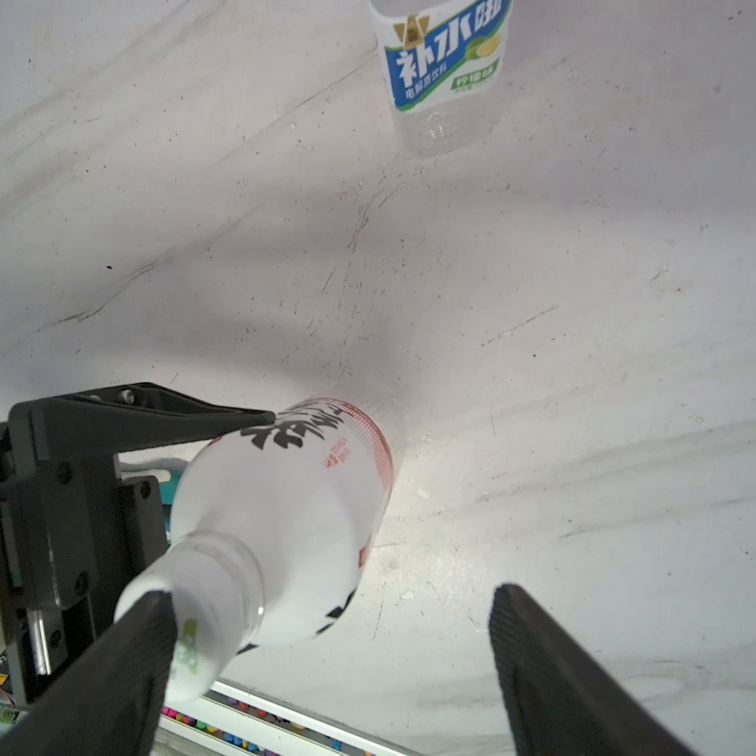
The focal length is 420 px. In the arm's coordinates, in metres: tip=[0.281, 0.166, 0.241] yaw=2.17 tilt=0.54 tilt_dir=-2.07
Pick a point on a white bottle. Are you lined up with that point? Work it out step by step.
White bottle: pixel (280, 502)
Where the gripper would land: (375, 522)
Gap right in the image ≈ -0.026 m
Gap up in the image ≈ 0.012 m
Image right, in the arm's axes = (cos(yaw), sin(yaw)) = (cos(2.17), sin(2.17)) = (-0.564, 0.826)
Image up, in the arm's axes = (-sin(yaw), cos(yaw)) = (-0.826, -0.564)
Move = gap right * image right + gap up * image up = -0.026 * (-0.564, 0.826) + 0.012 * (-0.826, -0.564) = (0.005, -0.028) m
Goal = tip + move = (0.281, 0.166) + (0.005, -0.028) = (0.286, 0.138) m
Length of the move = sqrt(0.005^2 + (-0.028)^2) = 0.028 m
Lined up (within 0.02 m)? 0.028 >= 0.02, so no
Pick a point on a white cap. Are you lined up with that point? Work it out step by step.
White cap: pixel (208, 573)
Where the gripper would land: (375, 522)
Gap right in the image ≈ -0.031 m
Gap up in the image ≈ 0.004 m
Image right, in the arm's axes = (cos(yaw), sin(yaw)) = (cos(2.17), sin(2.17)) = (-0.564, 0.826)
Image up, in the arm's axes = (-sin(yaw), cos(yaw)) = (-0.826, -0.564)
Move = gap right * image right + gap up * image up = -0.031 * (-0.564, 0.826) + 0.004 * (-0.826, -0.564) = (0.014, -0.028) m
Goal = tip + move = (0.281, 0.166) + (0.014, -0.028) = (0.295, 0.138) m
Length of the move = sqrt(0.014^2 + (-0.028)^2) = 0.031 m
Lined up (within 0.02 m)? 0.031 >= 0.02, so no
